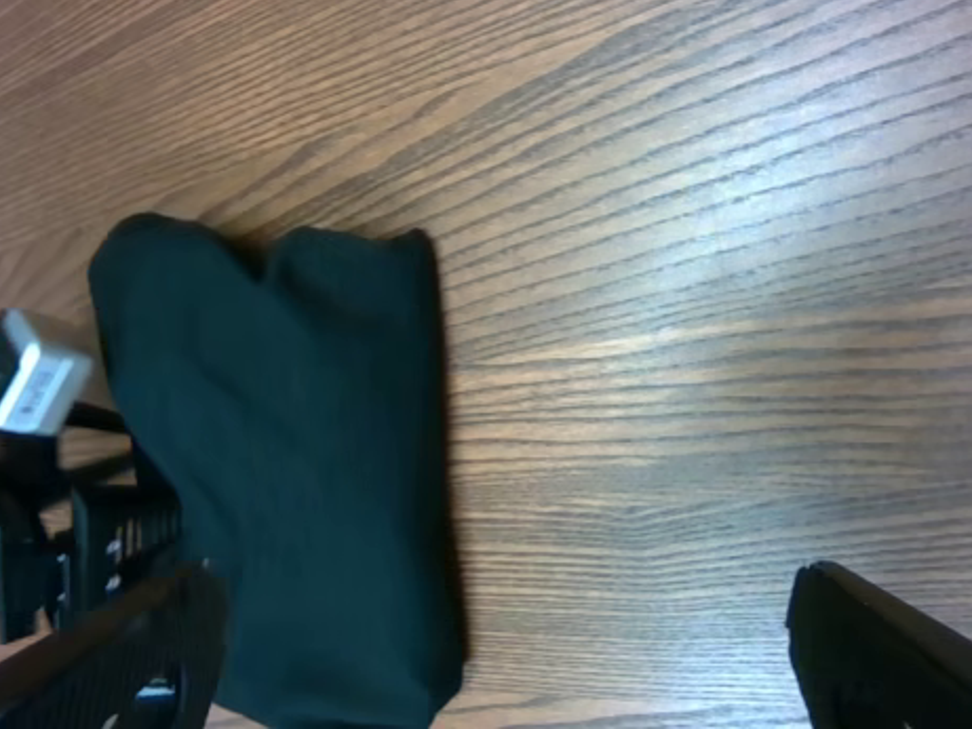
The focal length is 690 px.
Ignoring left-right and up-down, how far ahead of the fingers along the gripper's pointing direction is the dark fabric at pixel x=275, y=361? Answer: 8.2 in.
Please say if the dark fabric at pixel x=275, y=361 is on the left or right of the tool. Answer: Left.
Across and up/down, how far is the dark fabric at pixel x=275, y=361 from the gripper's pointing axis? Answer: 4.2 in to the left, 2.5 in down.
